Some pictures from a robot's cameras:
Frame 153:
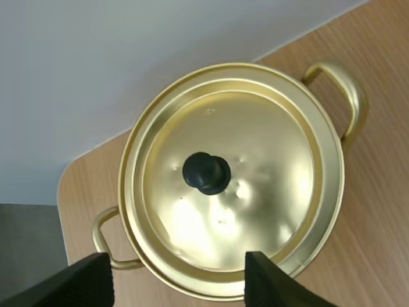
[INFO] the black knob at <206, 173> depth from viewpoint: 19 cm.
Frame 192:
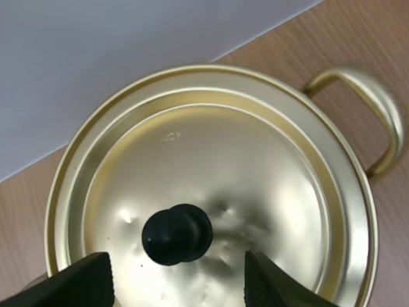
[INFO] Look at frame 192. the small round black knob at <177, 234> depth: 13 cm.
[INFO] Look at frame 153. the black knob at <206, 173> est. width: 3 cm.
